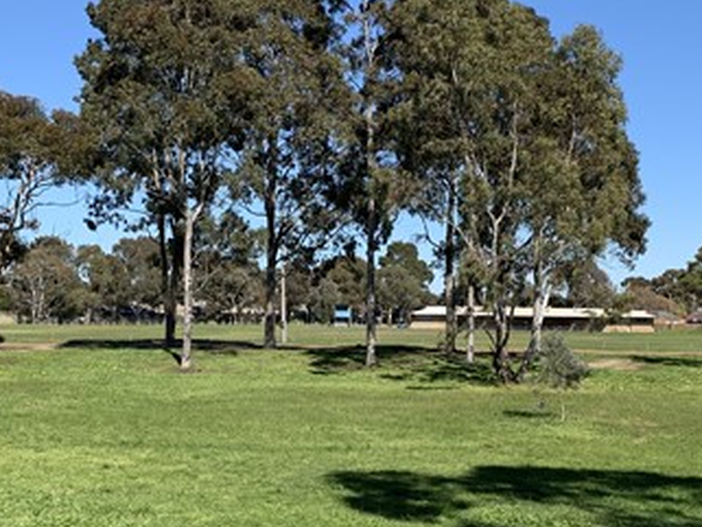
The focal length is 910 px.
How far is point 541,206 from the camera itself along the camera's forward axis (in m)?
30.5

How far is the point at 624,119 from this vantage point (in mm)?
33878

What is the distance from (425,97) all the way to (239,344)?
23.1 metres

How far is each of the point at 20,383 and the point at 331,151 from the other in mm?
16846

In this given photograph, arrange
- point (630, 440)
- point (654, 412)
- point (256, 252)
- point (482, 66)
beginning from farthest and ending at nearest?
1. point (256, 252)
2. point (482, 66)
3. point (654, 412)
4. point (630, 440)

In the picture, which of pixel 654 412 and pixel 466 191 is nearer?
pixel 654 412

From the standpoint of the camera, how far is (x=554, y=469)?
44.1ft

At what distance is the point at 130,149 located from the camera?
38.8 meters

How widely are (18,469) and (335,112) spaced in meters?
28.2

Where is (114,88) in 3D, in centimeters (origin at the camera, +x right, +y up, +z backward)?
(-947, 706, -3813)

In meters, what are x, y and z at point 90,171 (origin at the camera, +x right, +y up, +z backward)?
(-11.62, 4.10, -42.34)

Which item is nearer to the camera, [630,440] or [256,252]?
[630,440]

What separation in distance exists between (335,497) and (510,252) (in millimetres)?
22059

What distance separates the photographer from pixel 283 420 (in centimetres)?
1964

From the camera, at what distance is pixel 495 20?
32.0 metres

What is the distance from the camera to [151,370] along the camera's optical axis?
3640 centimetres

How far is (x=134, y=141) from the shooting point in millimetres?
37798

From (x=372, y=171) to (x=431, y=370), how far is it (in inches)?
329

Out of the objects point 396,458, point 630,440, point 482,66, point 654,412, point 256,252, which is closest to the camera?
point 396,458

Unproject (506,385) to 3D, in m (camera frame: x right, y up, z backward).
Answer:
(5.43, -4.26, -31.10)

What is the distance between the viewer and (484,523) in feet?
30.9

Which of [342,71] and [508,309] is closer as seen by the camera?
[508,309]

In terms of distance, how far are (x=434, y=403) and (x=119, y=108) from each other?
1976 cm
